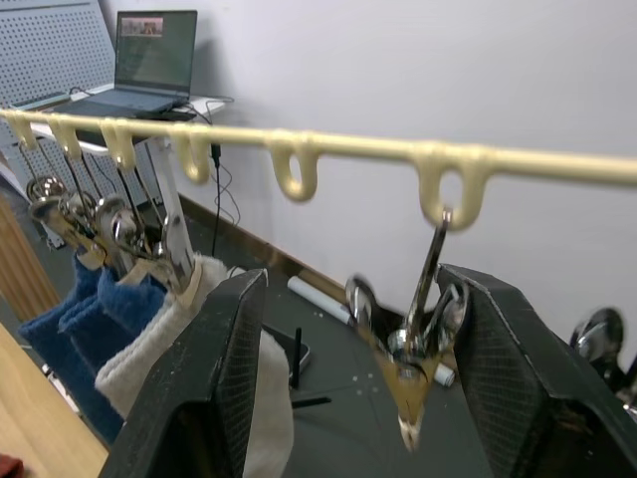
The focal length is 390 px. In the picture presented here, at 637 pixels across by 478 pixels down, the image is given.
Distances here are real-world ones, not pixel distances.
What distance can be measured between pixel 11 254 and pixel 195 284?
347mm

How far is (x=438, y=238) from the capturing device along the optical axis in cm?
8.7

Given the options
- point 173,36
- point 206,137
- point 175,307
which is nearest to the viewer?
point 206,137

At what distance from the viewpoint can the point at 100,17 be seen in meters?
1.311

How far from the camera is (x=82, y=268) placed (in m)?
0.187

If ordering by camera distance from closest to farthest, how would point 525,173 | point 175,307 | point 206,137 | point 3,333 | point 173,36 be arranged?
1. point 525,173
2. point 206,137
3. point 175,307
4. point 3,333
5. point 173,36

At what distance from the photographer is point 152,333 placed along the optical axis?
0.512ft

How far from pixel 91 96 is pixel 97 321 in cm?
116.7

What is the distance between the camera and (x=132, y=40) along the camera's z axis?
1098 millimetres

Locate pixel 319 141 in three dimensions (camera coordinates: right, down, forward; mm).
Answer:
(0, -20, 84)

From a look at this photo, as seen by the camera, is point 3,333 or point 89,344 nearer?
point 89,344

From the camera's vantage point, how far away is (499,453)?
2.71 inches

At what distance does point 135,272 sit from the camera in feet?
0.520

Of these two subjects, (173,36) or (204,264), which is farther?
(173,36)

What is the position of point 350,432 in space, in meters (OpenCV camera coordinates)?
(0.073, 0.441, 0.867)

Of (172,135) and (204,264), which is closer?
(172,135)

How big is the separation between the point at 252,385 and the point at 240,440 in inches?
0.45

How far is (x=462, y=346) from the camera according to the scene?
8.8 centimetres

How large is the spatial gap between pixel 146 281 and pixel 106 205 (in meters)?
0.038

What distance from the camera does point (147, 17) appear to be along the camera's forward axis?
105.9 cm

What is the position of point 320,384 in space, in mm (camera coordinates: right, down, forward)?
(6, 371, 968)

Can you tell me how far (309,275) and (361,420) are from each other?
483 millimetres

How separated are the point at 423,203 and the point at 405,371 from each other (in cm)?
4.5
